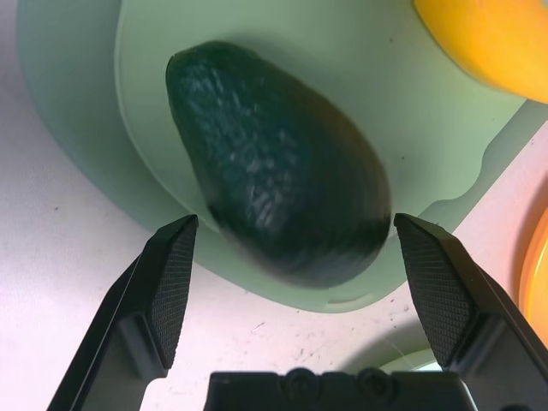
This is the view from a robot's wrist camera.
What's the camera depth reading for the avocado near [278, 192] in cm?
10.1 centimetres
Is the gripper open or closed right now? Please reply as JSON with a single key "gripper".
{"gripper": "open"}
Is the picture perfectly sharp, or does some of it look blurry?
Somewhat blurry in places
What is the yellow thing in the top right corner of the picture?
A smooth, rounded yellow object, partly out of view
